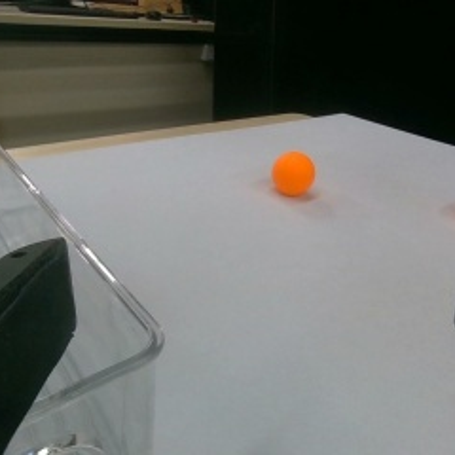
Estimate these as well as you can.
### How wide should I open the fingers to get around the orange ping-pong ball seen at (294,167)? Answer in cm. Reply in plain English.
Just about 3.7 cm.

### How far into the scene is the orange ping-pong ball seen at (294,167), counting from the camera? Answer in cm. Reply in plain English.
Its depth is about 36.8 cm.

